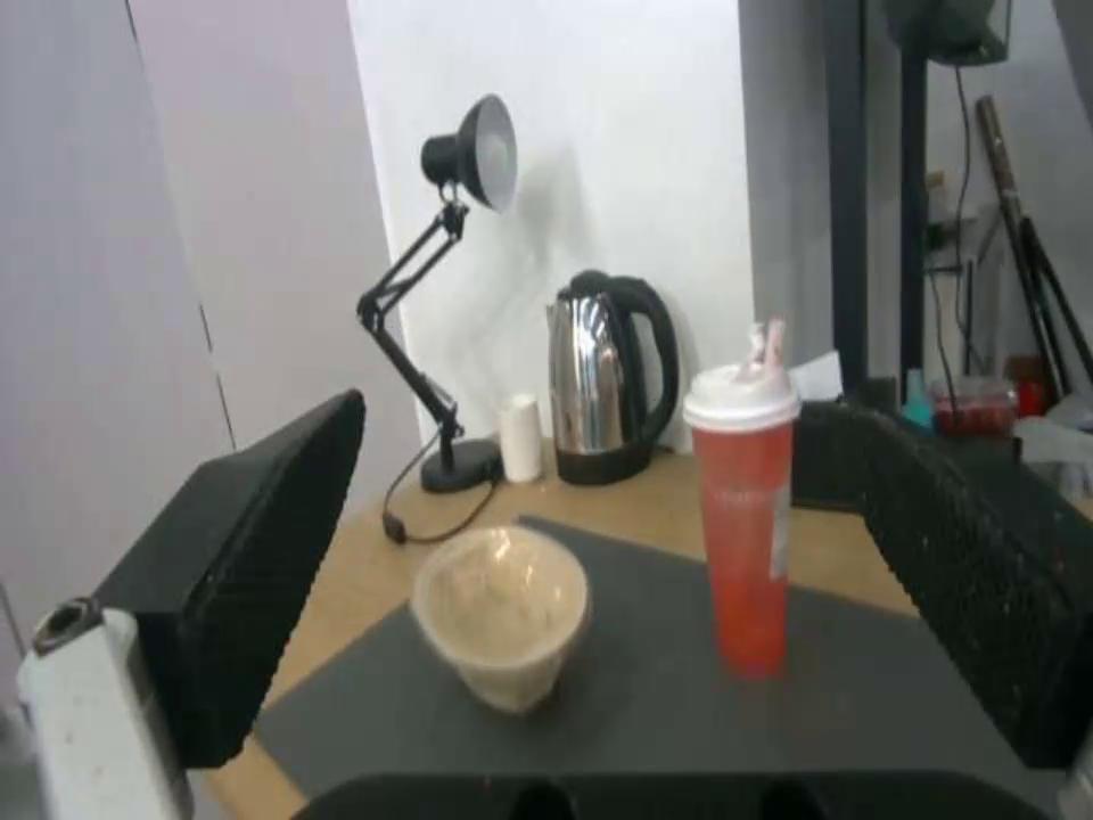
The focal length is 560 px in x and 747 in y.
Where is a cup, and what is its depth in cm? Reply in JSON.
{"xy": [742, 513], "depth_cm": 42.4}
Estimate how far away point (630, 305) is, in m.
0.81
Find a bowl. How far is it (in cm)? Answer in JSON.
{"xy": [503, 616], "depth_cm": 56.2}
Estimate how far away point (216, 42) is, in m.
1.03
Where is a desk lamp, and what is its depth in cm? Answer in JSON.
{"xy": [448, 155], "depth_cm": 78.5}
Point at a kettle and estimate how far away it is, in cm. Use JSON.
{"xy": [602, 376], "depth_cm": 81.4}
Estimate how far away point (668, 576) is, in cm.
60.6
